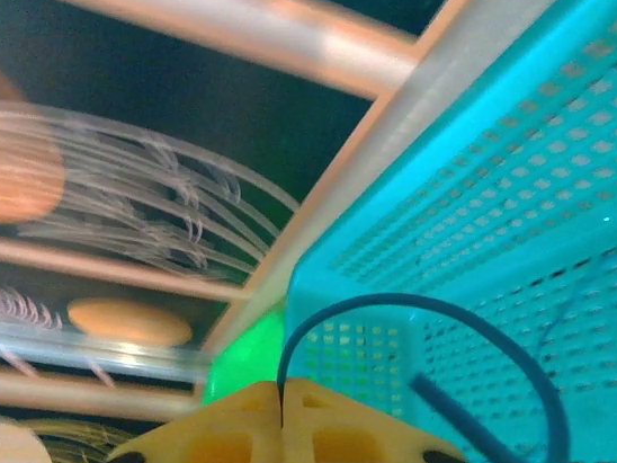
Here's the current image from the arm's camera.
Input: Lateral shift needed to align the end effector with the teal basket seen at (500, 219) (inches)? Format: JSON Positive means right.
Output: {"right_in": 5.1}
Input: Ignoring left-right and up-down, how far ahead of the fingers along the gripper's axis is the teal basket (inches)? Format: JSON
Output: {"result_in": 6.5}
